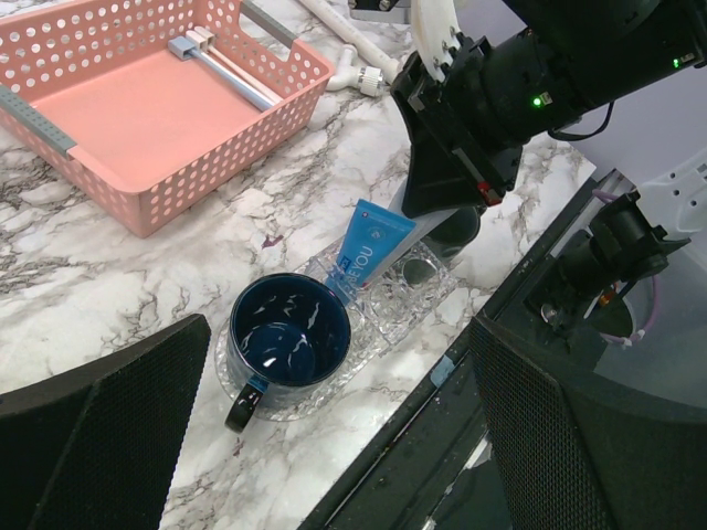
In top-left-origin pixel coordinates, is the y of the navy mug minus the y of the tube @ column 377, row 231 positive or negative?
A: negative B: positive
B
Should someone push the navy mug leftward, as the camera sees it, to bring it within the gripper's reach?
A: yes B: no
B
